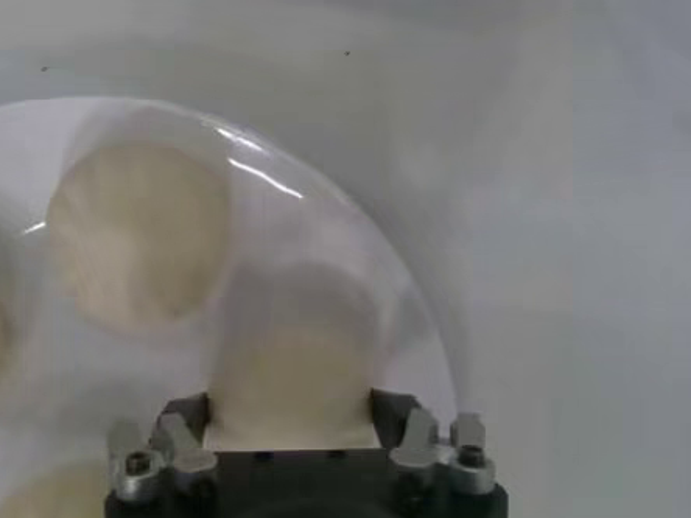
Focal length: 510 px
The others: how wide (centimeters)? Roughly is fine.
8 centimeters.

